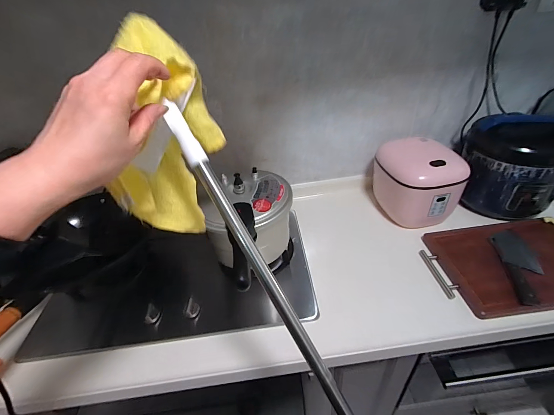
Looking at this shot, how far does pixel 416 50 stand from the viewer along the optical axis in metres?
0.797

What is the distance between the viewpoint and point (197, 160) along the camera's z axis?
0.336 m

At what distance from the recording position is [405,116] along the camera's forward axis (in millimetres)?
918

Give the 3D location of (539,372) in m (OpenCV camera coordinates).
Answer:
(1.066, 0.673, 1.164)

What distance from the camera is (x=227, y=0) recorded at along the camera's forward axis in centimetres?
69.5

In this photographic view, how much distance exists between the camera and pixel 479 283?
679 millimetres

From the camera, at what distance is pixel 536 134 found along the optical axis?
732mm

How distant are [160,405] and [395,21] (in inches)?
59.79

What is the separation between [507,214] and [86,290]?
1.211 meters

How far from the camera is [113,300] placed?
83.9 cm

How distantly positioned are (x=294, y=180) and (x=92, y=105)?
0.829 m

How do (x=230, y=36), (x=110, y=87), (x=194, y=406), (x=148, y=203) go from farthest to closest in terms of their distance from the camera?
(x=194, y=406)
(x=230, y=36)
(x=148, y=203)
(x=110, y=87)

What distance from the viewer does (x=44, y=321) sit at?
0.768m

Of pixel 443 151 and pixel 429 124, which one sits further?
pixel 429 124

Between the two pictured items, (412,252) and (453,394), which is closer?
(412,252)

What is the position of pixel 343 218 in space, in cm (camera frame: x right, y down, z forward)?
(23.2, 4.0, 99.7)

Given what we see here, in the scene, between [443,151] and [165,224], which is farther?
[443,151]

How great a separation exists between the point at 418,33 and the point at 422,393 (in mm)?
1320

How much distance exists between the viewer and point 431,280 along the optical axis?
73.9cm

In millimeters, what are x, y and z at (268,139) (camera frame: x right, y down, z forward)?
(-28, -217, 912)

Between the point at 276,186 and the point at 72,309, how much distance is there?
26.59 inches

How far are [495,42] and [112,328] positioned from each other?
1.345 metres

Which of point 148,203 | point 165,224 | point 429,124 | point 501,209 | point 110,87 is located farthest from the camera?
point 429,124
